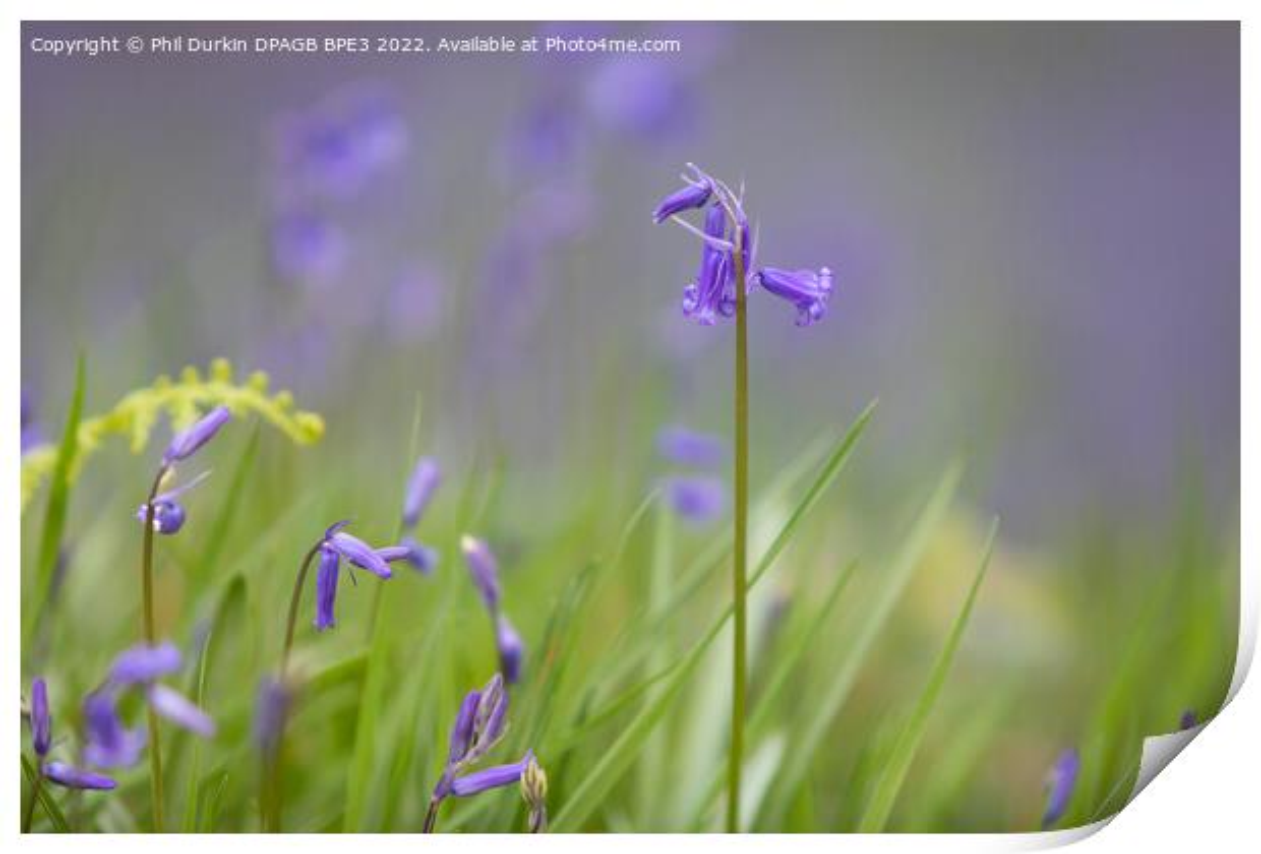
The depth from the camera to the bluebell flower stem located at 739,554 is 19.8 in.
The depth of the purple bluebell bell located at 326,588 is 20.5 in.
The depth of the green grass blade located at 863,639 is 22.4 in.
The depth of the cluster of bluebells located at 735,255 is 20.0 in.
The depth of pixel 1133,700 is 23.2 in.
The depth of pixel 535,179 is 24.7 in.
